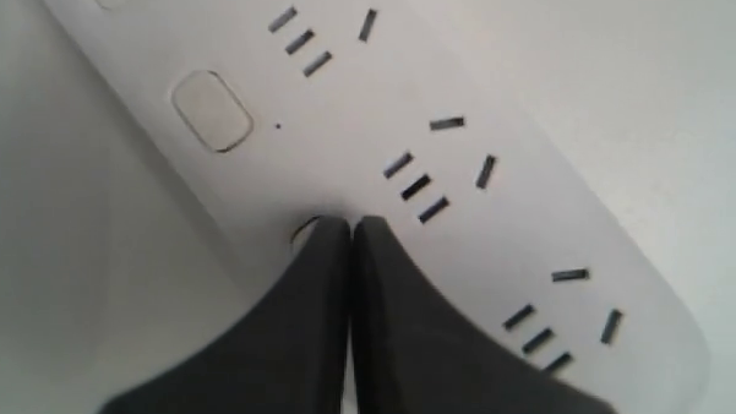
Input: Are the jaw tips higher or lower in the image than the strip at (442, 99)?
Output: Lower
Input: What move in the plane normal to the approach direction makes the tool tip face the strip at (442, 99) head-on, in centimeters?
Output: 2cm to the right, then 3cm up
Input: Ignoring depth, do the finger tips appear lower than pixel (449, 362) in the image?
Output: No
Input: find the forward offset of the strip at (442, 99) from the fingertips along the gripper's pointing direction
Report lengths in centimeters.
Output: About 2cm
